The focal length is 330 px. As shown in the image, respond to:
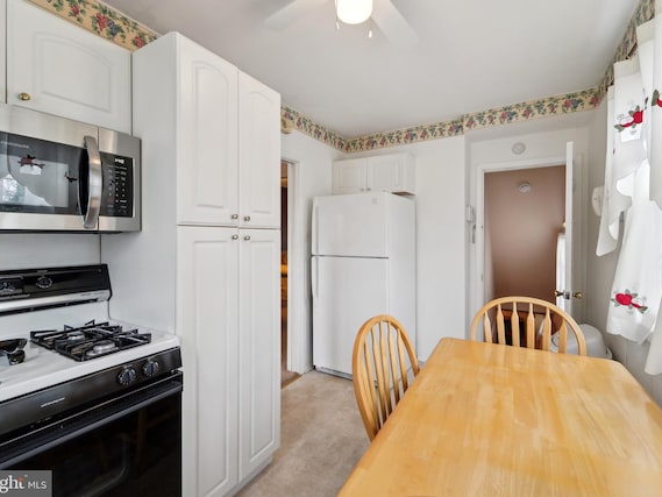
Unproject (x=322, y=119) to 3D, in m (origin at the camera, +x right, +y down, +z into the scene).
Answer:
(-0.07, -1.25, 3.23)

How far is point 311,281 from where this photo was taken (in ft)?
11.0

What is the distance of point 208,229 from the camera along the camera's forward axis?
153 centimetres

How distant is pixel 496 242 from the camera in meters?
4.92

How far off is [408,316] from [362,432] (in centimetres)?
124

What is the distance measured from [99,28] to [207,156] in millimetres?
941

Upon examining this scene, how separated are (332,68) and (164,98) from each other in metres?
1.26

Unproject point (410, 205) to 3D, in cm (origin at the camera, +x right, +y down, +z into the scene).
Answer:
(78, -42, 326)

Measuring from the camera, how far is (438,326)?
3.29 metres

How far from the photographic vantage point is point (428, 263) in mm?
3341

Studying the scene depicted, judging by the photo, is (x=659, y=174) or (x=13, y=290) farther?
(x=13, y=290)

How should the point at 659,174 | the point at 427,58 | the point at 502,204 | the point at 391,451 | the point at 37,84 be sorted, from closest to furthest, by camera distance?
the point at 391,451
the point at 659,174
the point at 37,84
the point at 427,58
the point at 502,204

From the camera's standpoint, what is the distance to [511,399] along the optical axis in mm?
1027

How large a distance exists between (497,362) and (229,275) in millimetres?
1253

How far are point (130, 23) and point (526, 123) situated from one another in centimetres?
297

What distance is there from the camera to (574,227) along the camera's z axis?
7.62ft

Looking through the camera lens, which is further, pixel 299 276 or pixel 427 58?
pixel 299 276

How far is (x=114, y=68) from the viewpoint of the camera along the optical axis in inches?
60.0

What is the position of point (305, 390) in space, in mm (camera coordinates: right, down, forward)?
(-217, 1229, 2891)

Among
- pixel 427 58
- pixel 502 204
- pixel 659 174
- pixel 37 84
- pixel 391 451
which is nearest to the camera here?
pixel 391 451

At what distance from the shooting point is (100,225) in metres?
1.39

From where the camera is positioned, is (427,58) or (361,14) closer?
(361,14)

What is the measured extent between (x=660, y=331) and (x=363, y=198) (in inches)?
86.0
